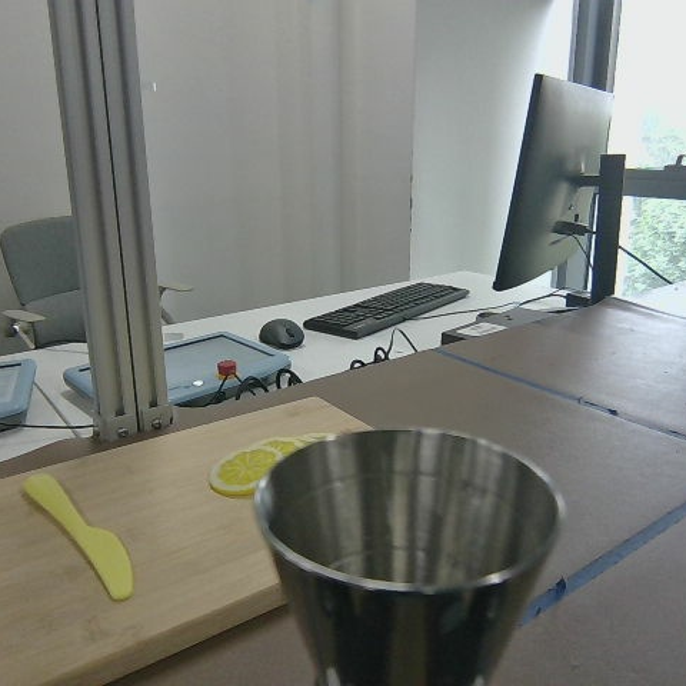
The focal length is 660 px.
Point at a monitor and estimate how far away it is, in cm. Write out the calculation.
Position in the image: (566, 127)
Edge pixels: (538, 276), (576, 83)
Span in pixels = √((576 - 538)² + (276 - 83)²) = 197 px
True span ≈ 31.0 cm
Depth = focal length · true span / span in pixels = 660 · 31.0 / 197 = 103.9 cm
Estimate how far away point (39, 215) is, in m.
2.310
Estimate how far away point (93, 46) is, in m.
0.518
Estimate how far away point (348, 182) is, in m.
2.633
